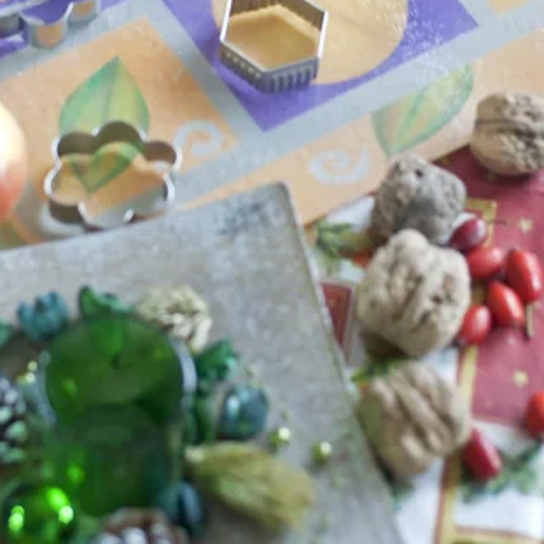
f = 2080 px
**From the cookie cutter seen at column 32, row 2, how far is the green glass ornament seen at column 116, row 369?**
They're about 204 millimeters apart.

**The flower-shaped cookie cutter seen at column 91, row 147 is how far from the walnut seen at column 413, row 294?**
It comes to 158 millimeters.

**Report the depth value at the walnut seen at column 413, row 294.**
Roughly 843 millimeters from the viewpoint.

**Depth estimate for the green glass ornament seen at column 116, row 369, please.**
Looks like 810 millimeters.

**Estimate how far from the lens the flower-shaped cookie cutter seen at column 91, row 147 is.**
Roughly 906 millimeters.

